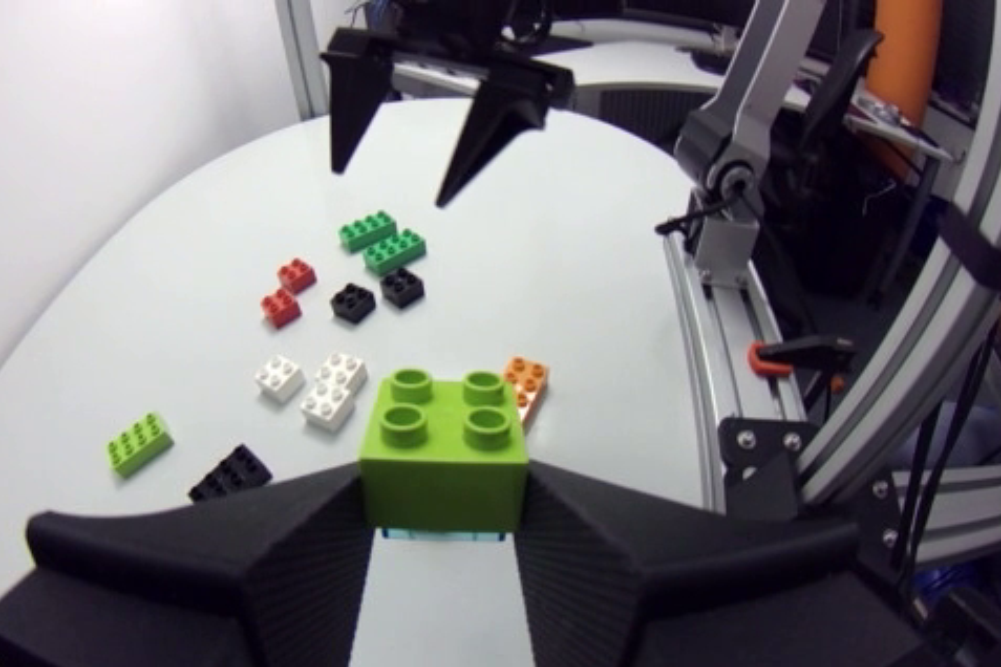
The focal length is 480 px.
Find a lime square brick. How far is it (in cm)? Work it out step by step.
Pixel: (445, 447)
Opposite edges: (362, 448), (525, 453)
Size in the image = √((525 - 362)² + (453 - 448)²) = 163 px
Physical size ≈ 3.1 cm
Distance from the camera = focal length × physical size / size in the image = 480 × 3.1 / 163 = 9.1 cm
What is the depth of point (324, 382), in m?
0.383
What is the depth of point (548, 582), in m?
0.066
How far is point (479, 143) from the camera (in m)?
0.245
